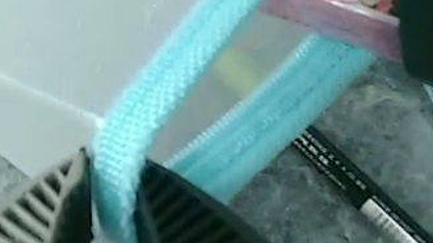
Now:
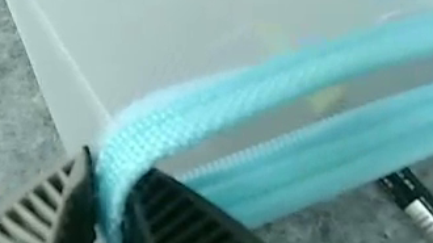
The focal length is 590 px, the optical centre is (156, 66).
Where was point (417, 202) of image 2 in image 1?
[370, 201]
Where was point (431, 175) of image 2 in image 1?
[383, 173]
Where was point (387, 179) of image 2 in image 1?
[340, 181]
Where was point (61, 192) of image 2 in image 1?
on the gripper
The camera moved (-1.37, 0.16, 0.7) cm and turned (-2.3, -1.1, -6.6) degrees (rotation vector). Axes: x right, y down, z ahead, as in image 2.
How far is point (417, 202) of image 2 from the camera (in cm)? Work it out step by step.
Same point in image 1: (370, 201)
Lens distortion: small
Without the rotation = (370, 201) rotated by (2.3, 1.1, 6.6) degrees = (365, 201)
Shift in x = 365 - 417 = -52 px
Pixels from centre = 365 - 156 = 209 px
Depth = (focal length * move right - pixels from centre * move ahead) / shift = (590 * (-1.37) - 209 * 0.7) / (-52) = (-808.3 - 146.3) / (-52) = -954.6 / (-52) = 18.4 cm
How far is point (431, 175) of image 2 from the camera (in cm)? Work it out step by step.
Same point in image 1: (383, 173)
Lens distortion: small
Without the rotation = (383, 173) rotated by (2.3, 1.1, 6.6) degrees = (382, 175)
Shift in x = 382 - 431 = -49 px
Pixels from centre = 382 - 156 = 226 px
Depth = (focal length * move right - pixels from centre * move ahead) / shift = (590 * (-1.37) - 226 * 0.7) / (-49) = (-808.3 - 158.2) / (-49) = -966.5 / (-49) = 19.7 cm
